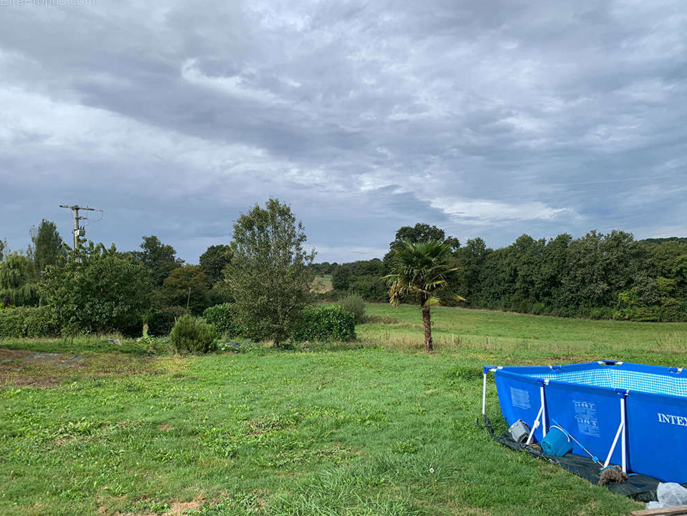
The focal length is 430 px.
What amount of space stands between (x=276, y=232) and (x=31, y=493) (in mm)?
15773

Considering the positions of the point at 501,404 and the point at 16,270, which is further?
the point at 16,270

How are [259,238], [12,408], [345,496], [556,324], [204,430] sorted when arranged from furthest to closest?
[556,324]
[259,238]
[12,408]
[204,430]
[345,496]

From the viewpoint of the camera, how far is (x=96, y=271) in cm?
2023

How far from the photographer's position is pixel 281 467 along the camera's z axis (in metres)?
5.40

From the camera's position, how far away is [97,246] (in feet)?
71.3

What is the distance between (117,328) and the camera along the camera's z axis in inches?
871

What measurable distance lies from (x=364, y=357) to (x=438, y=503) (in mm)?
11777

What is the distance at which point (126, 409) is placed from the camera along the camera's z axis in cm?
826

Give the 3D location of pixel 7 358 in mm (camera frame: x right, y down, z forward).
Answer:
(-11002, 3286, 14129)

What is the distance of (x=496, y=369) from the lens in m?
7.11

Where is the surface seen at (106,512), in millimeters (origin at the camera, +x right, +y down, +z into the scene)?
(-2327, 2501, 4265)

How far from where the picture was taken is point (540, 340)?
93.7 feet

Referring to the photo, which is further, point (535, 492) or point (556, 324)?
point (556, 324)

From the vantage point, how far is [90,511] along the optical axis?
4260 millimetres

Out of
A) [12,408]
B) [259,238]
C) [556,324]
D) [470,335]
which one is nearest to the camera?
[12,408]

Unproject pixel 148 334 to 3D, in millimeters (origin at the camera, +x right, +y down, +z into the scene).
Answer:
(-11934, 4671, 26443)

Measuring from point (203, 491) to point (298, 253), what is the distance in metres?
15.5

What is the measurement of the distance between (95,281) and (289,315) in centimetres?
931

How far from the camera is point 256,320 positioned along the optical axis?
19589 millimetres

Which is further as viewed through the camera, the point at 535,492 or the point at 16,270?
the point at 16,270

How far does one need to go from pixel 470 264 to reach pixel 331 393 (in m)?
58.0

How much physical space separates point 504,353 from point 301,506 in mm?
15241
